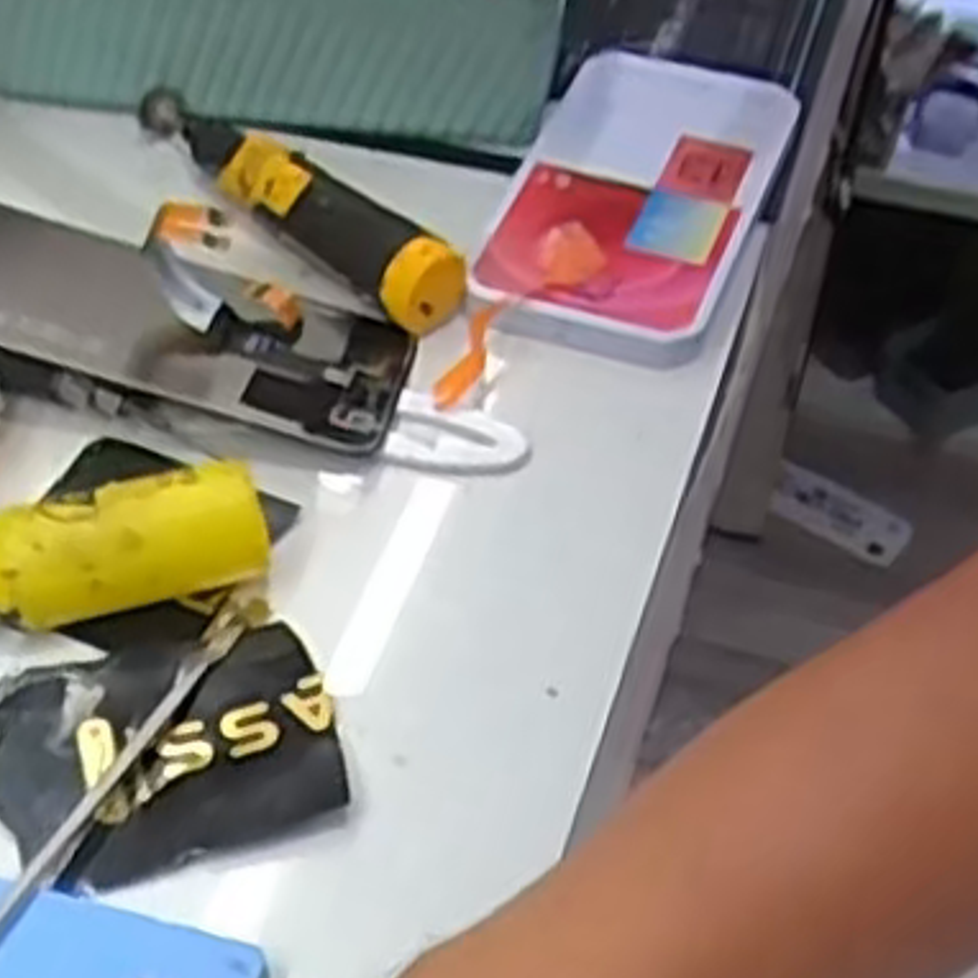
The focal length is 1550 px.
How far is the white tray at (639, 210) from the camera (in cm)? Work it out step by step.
Opposite edges: (689, 64), (564, 340)
Real span across the line of sight ≈ 11.4 cm
Span in the image = √((689 - 564)² + (340 - 64)²) = 303 px
Distance from the camera = focal length × real span / span in the image = 1550 × 11.4 / 303 = 58.3 cm
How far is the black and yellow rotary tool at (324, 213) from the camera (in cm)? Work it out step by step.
Opposite edges: (160, 88), (457, 312)
Real span across the line of sight ≈ 13.7 cm
Span in the image = √((457 - 160)² + (312 - 88)²) = 372 px
Distance from the camera = focal length × real span / span in the image = 1550 × 13.7 / 372 = 57.1 cm
